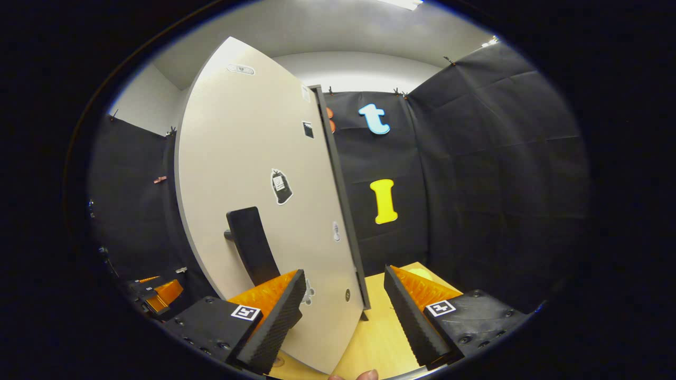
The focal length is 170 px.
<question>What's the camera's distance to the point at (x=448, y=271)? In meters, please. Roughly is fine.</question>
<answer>About 0.75 m.</answer>
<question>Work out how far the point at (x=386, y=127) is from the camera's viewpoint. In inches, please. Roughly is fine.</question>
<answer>About 35 in.</answer>
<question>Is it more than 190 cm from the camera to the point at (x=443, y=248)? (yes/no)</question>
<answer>No.</answer>
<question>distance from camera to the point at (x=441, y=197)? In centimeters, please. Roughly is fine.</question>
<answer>About 80 cm.</answer>
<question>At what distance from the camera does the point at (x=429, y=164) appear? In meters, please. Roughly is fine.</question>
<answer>About 0.86 m.</answer>
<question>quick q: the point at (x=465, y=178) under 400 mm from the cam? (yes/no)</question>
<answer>No.</answer>
